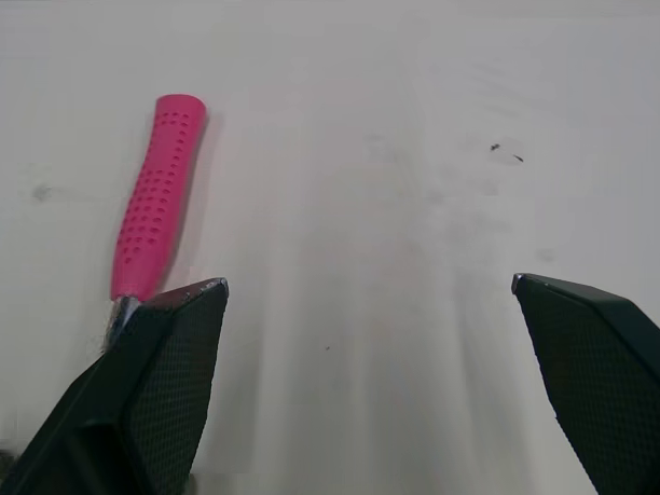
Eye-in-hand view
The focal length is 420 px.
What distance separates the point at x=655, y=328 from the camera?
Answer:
7 cm
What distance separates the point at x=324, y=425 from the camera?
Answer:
14 cm
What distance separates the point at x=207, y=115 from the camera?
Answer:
21 cm
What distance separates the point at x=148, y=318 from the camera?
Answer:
7 cm
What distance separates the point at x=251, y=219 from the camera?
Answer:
18 cm
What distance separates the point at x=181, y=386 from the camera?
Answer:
7 cm
